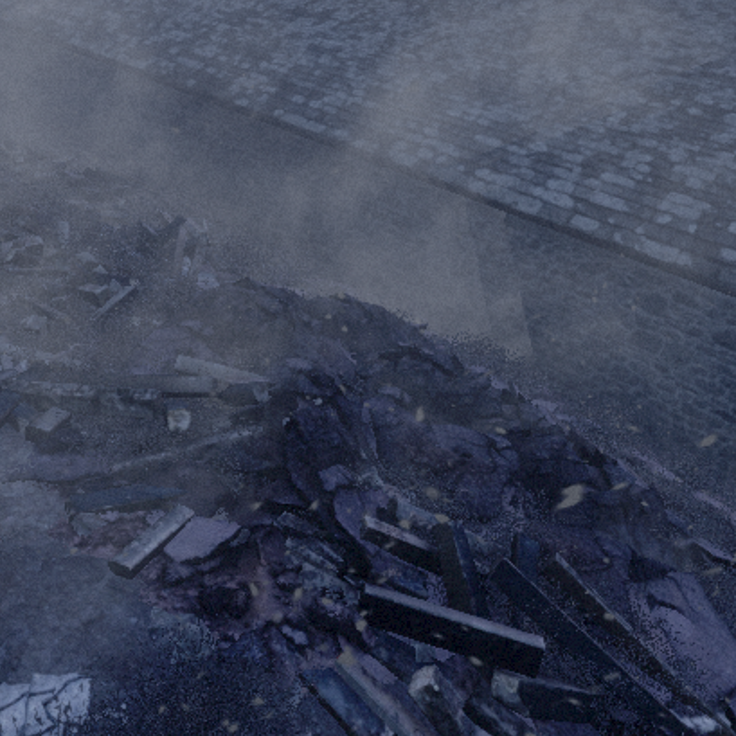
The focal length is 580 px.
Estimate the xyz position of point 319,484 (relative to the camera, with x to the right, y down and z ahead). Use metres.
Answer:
(-0.48, 1.08, 5.54)

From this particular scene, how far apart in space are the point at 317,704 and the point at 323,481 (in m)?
1.81

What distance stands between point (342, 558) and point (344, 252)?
8.58 metres

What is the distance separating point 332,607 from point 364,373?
393 centimetres

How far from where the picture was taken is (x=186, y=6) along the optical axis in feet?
53.9

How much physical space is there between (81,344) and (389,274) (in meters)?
7.10

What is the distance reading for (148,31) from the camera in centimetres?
1591

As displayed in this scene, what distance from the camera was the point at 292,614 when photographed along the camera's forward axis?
4638 mm

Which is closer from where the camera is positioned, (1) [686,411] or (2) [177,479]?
(2) [177,479]

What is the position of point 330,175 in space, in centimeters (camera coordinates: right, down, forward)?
(-88, -435, 1254)

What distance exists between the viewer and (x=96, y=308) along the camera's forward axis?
24.5ft

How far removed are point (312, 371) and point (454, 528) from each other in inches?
118

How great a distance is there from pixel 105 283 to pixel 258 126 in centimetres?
710

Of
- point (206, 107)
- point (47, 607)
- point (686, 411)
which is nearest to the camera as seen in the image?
point (47, 607)

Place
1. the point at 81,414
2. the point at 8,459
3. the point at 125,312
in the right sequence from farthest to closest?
the point at 125,312 > the point at 81,414 > the point at 8,459

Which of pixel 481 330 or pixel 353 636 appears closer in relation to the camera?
pixel 353 636

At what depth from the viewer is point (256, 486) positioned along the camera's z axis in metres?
5.58

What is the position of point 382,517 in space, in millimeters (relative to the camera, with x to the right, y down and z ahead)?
(102, 1354, 5525)

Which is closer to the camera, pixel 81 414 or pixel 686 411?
pixel 81 414

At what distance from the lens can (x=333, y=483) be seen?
5.56m

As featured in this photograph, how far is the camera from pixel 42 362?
6.22 m

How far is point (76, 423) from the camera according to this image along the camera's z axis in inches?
224

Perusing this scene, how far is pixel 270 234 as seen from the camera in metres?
13.8
